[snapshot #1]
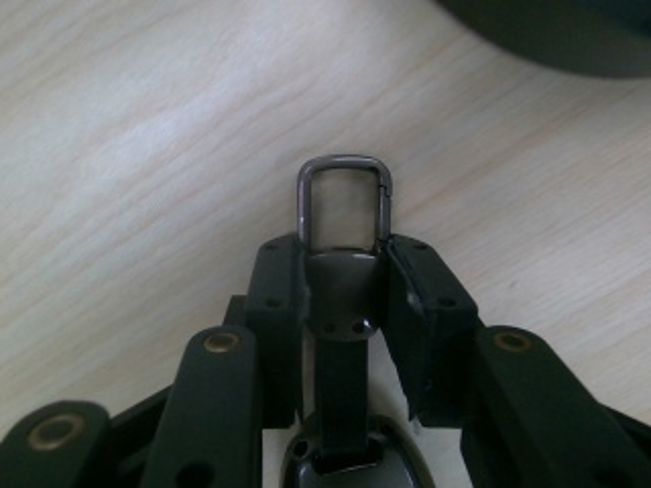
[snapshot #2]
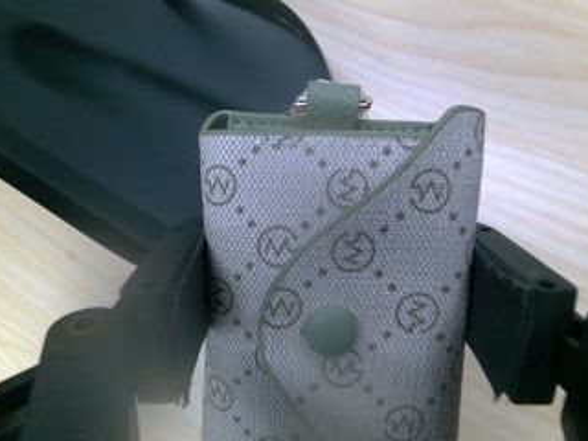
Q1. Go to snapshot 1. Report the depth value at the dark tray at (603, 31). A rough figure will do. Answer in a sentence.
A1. The estimated depth of the dark tray at (603, 31) from the camera is 0.08 m.

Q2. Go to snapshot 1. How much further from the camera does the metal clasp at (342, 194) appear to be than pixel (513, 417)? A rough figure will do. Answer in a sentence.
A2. Compared with pixel (513, 417), the metal clasp at (342, 194) is farther from the lens by 0.04 m.

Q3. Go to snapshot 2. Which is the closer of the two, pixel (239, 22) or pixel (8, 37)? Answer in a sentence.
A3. When pixel (239, 22) and pixel (8, 37) are compared by distance to the camera, the closer is pixel (239, 22).

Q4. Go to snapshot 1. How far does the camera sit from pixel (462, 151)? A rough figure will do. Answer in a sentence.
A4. From where the picture was taken, pixel (462, 151) is about 0.11 m away.

